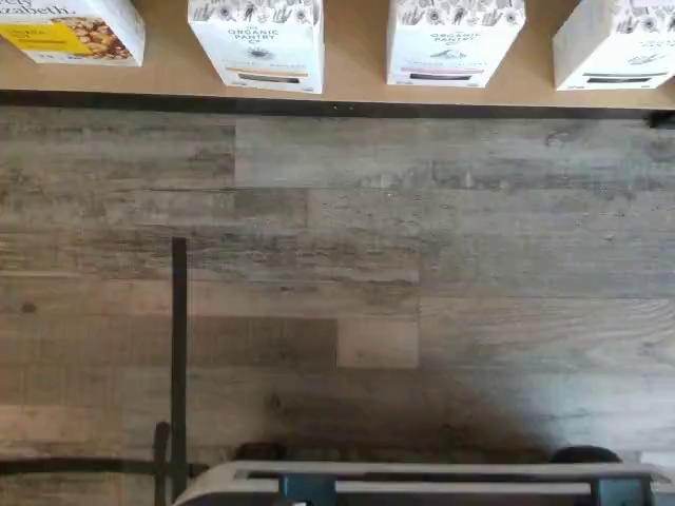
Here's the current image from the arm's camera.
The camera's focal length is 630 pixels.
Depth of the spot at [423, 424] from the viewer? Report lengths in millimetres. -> 827 mm from the camera.
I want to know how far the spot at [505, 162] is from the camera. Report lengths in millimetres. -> The camera is 847 mm from the spot at [505, 162].
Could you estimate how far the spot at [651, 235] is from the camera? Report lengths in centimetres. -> Somewhere near 84.0 cm.
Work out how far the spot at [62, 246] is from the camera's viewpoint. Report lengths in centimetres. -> About 84.7 cm.
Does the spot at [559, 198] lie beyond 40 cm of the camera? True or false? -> true
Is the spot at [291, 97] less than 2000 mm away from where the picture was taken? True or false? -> true
